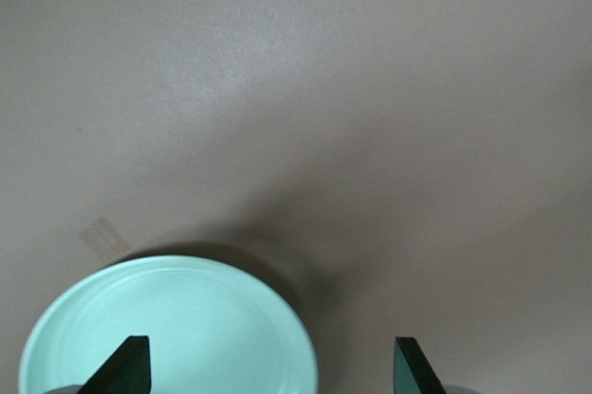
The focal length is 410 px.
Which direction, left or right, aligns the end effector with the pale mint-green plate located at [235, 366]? Left.
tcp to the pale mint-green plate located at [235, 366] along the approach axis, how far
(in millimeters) 135 mm.
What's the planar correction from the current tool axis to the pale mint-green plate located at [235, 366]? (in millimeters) Left: 37 mm; down: 81 mm.
